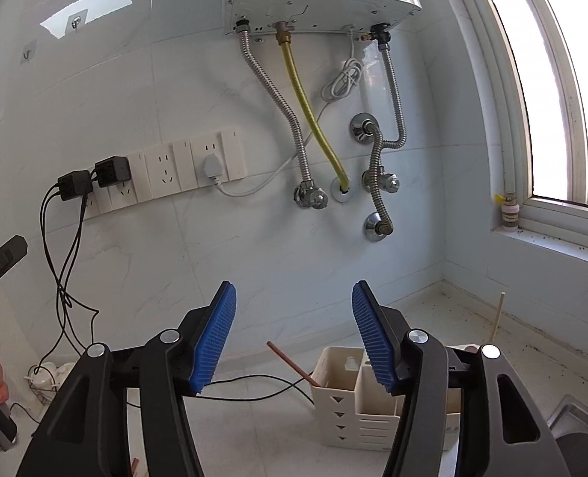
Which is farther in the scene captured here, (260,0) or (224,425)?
(224,425)

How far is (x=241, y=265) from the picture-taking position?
19.20 inches

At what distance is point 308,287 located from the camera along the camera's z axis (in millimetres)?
536

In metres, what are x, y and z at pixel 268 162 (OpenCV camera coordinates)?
(-0.045, -0.133, 0.451)

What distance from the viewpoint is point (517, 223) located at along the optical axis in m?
0.41

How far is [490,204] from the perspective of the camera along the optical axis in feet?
1.45

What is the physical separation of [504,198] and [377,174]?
28.6 centimetres

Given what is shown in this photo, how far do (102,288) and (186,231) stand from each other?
0.23 m

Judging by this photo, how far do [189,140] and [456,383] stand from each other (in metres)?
0.46

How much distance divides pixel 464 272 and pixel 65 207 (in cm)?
90.6

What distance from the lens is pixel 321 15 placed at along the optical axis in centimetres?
32.6

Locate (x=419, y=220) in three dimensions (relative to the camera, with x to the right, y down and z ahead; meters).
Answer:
(0.294, -0.040, 0.569)

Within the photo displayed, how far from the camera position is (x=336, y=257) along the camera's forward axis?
0.54m

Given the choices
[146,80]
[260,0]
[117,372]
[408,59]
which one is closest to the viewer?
[117,372]

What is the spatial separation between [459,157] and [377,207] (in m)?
0.27

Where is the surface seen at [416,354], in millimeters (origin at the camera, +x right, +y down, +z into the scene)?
(38, 37, 71)

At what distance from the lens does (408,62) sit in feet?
1.52

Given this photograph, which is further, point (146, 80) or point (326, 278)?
point (326, 278)

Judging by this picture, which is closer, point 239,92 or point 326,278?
point 239,92

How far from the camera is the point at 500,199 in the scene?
423 millimetres

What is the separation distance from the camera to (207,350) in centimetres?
8.0

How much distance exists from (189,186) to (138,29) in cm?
34.4

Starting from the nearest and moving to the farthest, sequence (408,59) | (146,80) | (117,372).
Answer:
(117,372)
(146,80)
(408,59)
